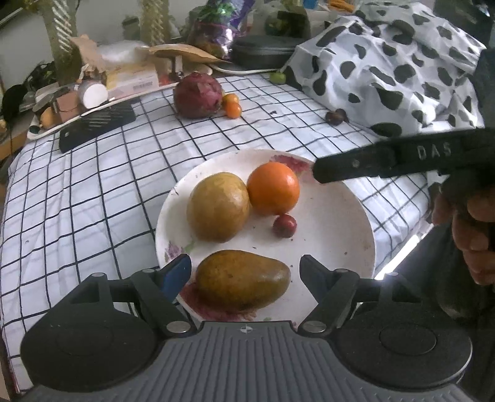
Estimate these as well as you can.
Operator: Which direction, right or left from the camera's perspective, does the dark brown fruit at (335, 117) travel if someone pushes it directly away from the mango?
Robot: Right.
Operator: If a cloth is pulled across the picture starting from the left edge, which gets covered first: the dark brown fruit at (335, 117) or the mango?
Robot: The mango.
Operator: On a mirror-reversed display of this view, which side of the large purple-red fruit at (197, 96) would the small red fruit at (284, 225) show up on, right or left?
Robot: Left.
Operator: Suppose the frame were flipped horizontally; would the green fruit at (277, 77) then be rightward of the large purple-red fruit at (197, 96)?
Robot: No.
